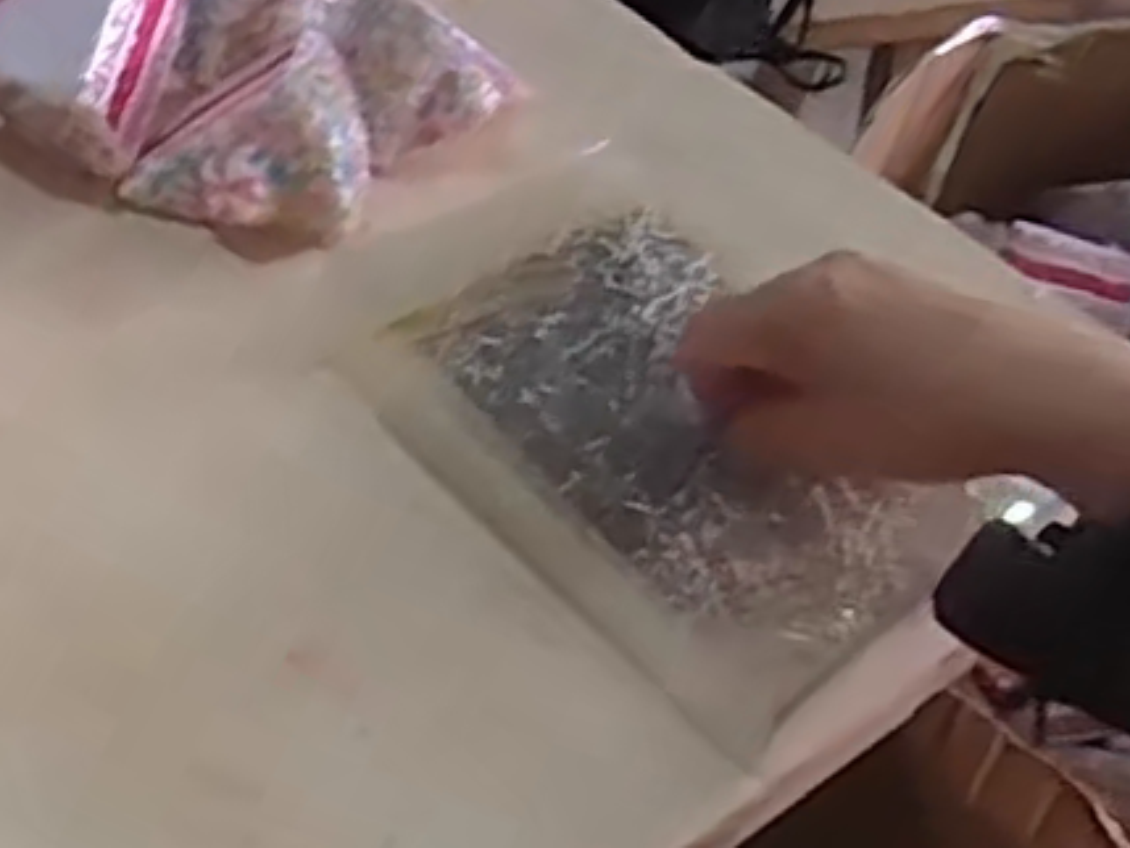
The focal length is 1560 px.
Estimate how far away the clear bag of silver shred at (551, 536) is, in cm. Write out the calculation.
Opposite edges: (564, 161), (747, 762)
Physical size ≈ 21.9 cm
Size in the image = √((747 - 564)² + (762 - 161)²) = 628 px
Distance from the camera = focal length · physical size / size in the image = 1560 · 21.9 / 628 = 54.4 cm
